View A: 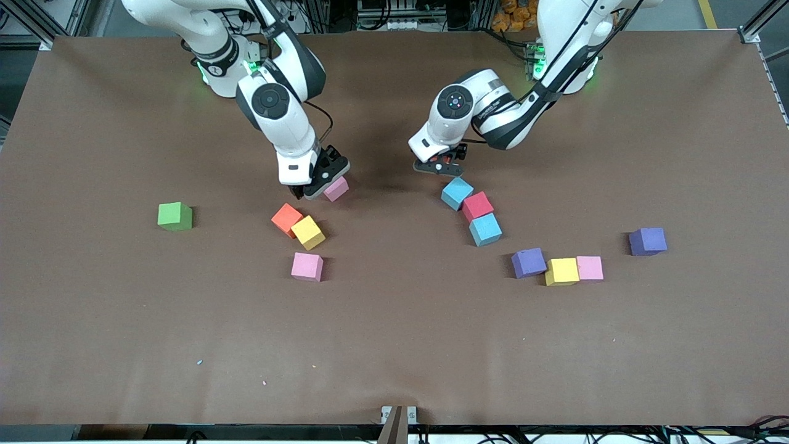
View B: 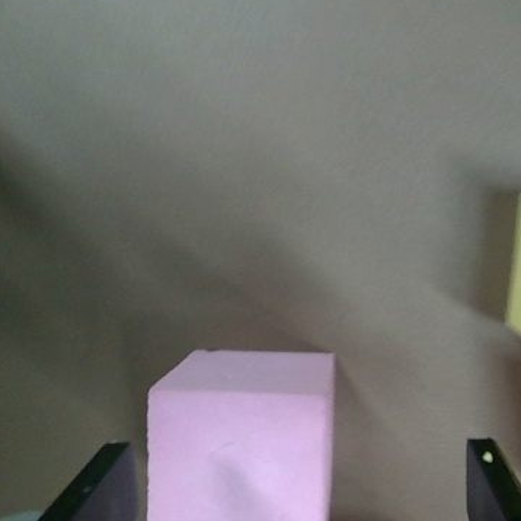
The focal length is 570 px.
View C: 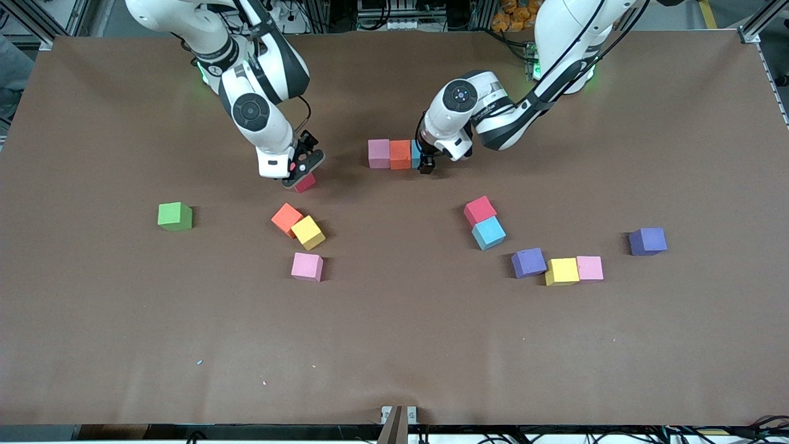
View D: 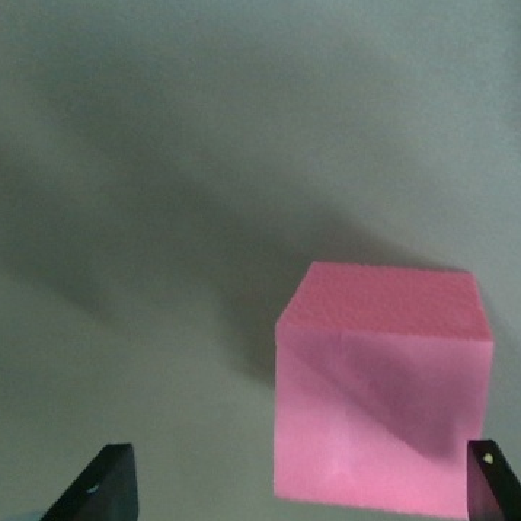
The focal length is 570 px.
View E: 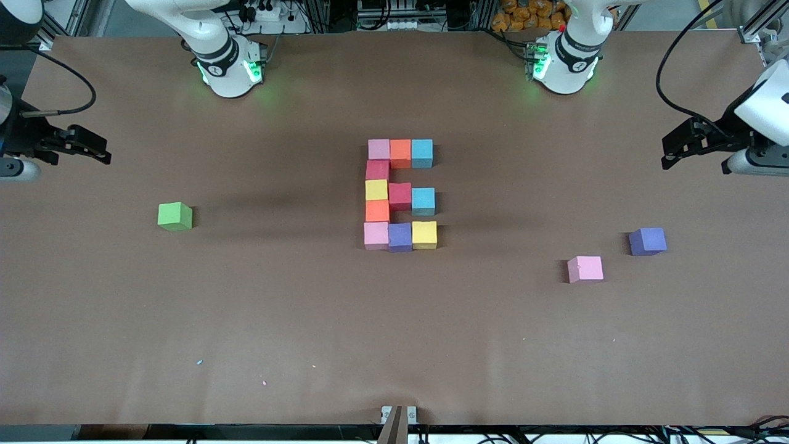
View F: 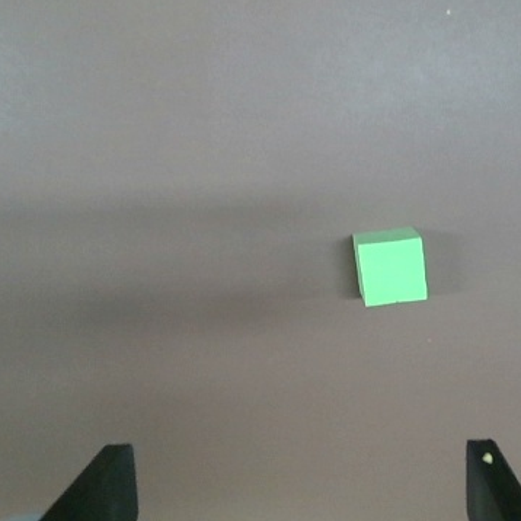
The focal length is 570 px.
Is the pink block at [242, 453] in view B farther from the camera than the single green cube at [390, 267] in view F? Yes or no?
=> No.
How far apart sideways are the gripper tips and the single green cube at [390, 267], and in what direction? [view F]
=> Right by 6.1 centimeters.
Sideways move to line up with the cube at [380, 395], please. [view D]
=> Right by 2.2 centimeters.
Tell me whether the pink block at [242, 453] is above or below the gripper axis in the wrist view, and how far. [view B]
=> Down by 1.2 centimeters.
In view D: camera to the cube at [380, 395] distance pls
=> Roughly 15.5 centimeters.
